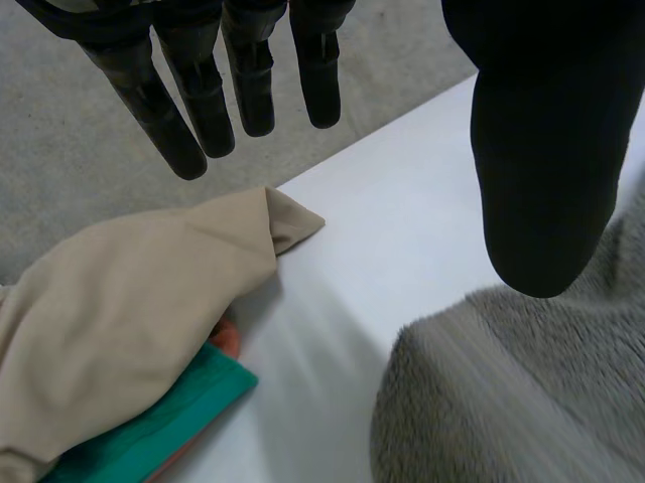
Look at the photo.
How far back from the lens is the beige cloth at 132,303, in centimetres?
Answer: roughly 25.8 cm
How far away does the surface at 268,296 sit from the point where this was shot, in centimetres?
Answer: roughly 36.8 cm
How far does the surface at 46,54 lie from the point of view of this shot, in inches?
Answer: roughly 18.6 in
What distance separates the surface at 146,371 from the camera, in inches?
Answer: roughly 9.4 in
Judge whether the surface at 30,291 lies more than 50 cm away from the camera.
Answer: no
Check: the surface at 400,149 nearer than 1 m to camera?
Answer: yes
